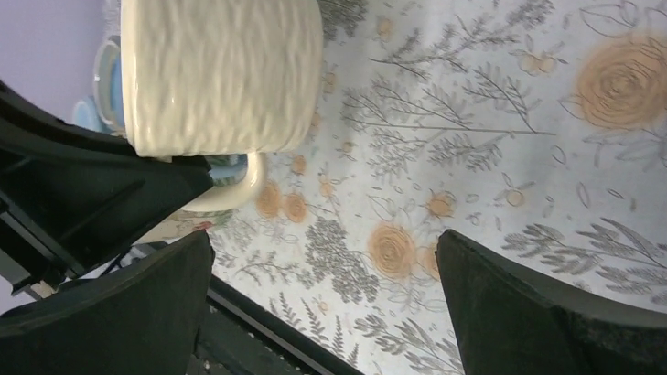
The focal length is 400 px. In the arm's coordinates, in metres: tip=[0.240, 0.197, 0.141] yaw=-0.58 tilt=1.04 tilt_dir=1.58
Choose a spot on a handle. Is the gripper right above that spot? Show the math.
Handle: pixel (226, 198)
Going straight down, the gripper lands at: (476, 204)
Offset right in the image ~ -0.103 m
Offset up in the image ~ 0.006 m
Image right, in the arm's axes = (cos(yaw), sin(yaw)) = (cos(-0.58), sin(-0.58)) = (0.836, -0.548)
Image up, in the arm's axes = (-sin(yaw), cos(yaw)) = (0.548, 0.836)
Move = offset right * image right + offset up * image up = -0.103 * (0.836, -0.548) + 0.006 * (0.548, 0.836) = (-0.083, 0.061) m
Target = tip + move = (0.240, 0.197) + (-0.083, 0.061) = (0.157, 0.258) m
Distance to move = sqrt((-0.083)**2 + 0.061**2) = 0.103 m
Lined up (within 0.02 m)? 0.103 >= 0.02, so no
